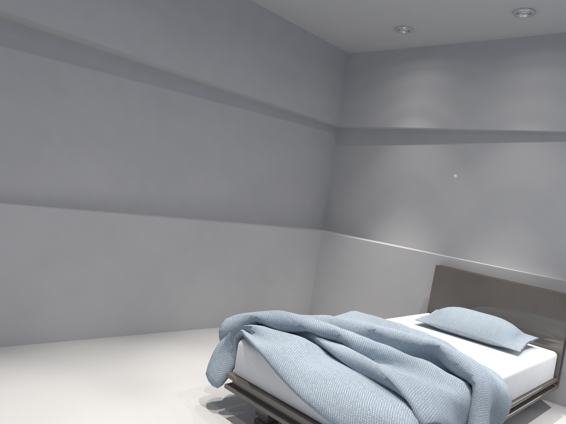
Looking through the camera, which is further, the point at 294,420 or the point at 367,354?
the point at 367,354

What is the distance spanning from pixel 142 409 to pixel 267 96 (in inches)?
109

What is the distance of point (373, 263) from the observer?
4.55 m

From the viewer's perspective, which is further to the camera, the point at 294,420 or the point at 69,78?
the point at 69,78

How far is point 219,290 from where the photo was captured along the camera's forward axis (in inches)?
164

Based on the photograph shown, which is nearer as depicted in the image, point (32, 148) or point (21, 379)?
point (21, 379)

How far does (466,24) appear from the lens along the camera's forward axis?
3.84 m

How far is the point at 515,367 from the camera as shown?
2.86 m

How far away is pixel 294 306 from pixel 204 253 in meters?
1.24

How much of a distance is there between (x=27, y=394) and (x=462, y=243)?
3.37 m

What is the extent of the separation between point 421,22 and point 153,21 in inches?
82.4

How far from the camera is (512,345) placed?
125 inches

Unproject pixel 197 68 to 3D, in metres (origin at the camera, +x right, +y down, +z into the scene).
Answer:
(-0.65, -1.09, 3.74)

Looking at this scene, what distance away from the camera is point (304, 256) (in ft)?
15.7

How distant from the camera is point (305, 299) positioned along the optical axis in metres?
4.89

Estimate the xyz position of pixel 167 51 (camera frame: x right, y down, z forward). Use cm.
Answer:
(-83, -116, 354)

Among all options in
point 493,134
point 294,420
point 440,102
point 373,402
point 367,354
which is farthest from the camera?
point 440,102

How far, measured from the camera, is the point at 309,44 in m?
4.61

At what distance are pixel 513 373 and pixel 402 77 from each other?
2.87 meters

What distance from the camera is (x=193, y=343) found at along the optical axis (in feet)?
12.1

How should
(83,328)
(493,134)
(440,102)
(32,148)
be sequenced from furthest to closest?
(440,102), (493,134), (83,328), (32,148)

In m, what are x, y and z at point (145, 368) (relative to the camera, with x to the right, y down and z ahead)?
(-0.87, 0.99, 3.09)

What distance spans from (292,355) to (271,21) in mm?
3022
